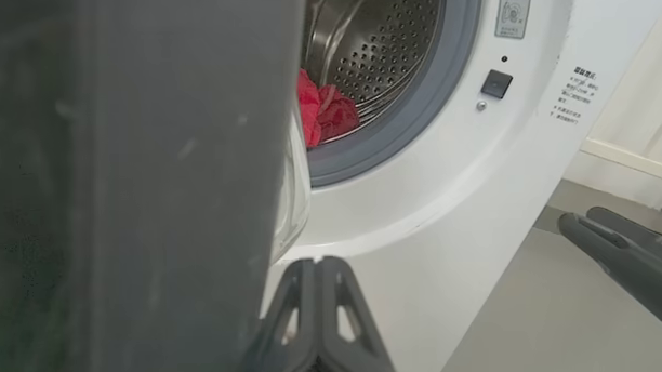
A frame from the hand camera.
How far away from the viewer does the point at (367,213) sit, in inches? Digits only. 20.5
Say the depth of the point at (374,178). Measure in inches. Digits only. 19.9
What is the distance between the camera and the point at (622,303), in inches? Digits only. 44.0
Depth estimate for the point at (404,287), please. Measure in inches. Digits only. 21.4
